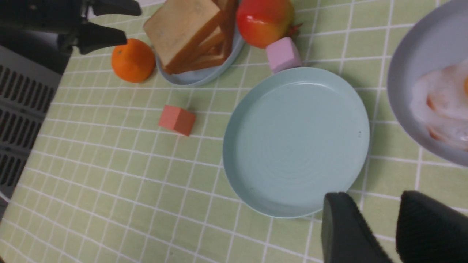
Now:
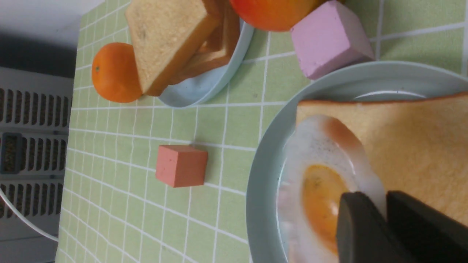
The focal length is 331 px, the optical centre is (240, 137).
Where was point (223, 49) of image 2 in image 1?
[222, 54]
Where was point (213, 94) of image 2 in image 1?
[208, 80]
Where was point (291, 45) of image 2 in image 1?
[264, 57]
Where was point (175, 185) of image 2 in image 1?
[174, 128]
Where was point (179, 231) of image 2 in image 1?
[162, 168]
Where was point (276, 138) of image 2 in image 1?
[247, 104]
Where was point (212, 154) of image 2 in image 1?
[199, 118]
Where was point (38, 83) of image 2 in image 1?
[20, 64]
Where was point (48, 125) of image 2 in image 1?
[18, 102]
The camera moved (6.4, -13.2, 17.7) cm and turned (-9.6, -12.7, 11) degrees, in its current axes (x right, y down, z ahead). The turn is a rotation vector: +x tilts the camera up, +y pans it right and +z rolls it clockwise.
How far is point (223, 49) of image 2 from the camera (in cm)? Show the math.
Match in image 1: (222, 54)
Lens distortion: small
Without the rotation = (222, 54) rotated by (9.6, 12.7, -11) degrees = (274, -11)
Parallax in y = -11 - 49 = -60 px
Pixels from centre = -11 - 137 = -148 px
Depth = (focal length * move down - pixels from centre * move ahead) / parallax = (331 * (-13.2) - (-148) * 17.7) / (-60) = (-4369.2 - (-2619.6)) / (-60) = -1749.6 / (-60) = 29.2 cm
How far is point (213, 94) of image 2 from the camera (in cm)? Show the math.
Match in image 1: (208, 80)
Lens distortion: small
Without the rotation = (208, 80) rotated by (9.6, 12.7, -11) degrees = (265, 21)
Parallax in y = 21 - 94 = -73 px
Pixels from centre = 21 - 137 = -116 px
Depth = (focal length * move down - pixels from centre * move ahead) / parallax = (331 * (-13.2) - (-116) * 17.7) / (-73) = (-4369.2 - (-2053.2)) / (-73) = -2316 / (-73) = 31.7 cm
